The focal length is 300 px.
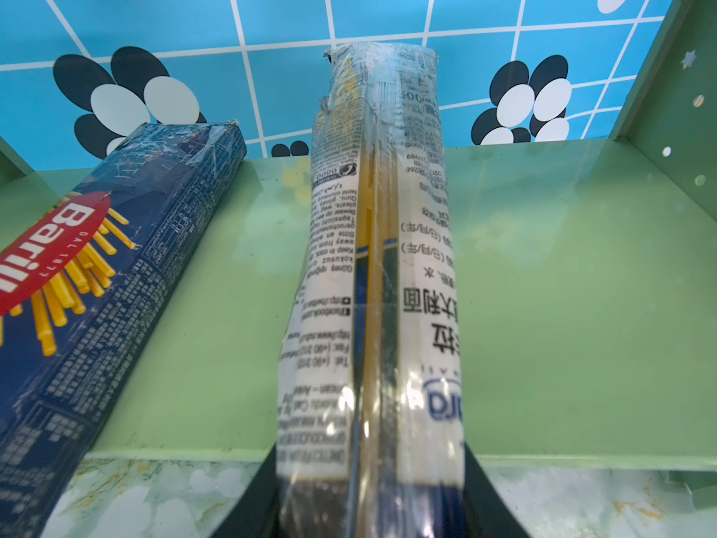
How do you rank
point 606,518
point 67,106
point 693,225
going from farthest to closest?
1. point 67,106
2. point 606,518
3. point 693,225

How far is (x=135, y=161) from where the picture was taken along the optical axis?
17.9cm

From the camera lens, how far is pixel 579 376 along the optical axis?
0.118 m

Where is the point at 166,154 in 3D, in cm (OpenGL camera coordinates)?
(-12.0, 6.8, -18.7)

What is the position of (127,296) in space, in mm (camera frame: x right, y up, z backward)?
(-98, -10, -129)

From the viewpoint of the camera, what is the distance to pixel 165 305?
15.7 cm

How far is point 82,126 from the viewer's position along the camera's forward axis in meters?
0.346

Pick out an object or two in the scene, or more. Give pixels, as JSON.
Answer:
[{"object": "clear white-labelled pack", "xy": [381, 280]}]

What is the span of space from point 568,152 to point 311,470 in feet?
0.825

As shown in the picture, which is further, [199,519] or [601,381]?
[199,519]

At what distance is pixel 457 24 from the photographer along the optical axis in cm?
34.0

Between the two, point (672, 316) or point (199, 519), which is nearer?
point (672, 316)

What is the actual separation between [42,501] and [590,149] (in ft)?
1.076

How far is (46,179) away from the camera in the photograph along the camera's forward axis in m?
0.251

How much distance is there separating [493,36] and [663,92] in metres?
0.232

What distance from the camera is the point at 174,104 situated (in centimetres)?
34.6

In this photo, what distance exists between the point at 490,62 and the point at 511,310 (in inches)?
14.75

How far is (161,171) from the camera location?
176 millimetres
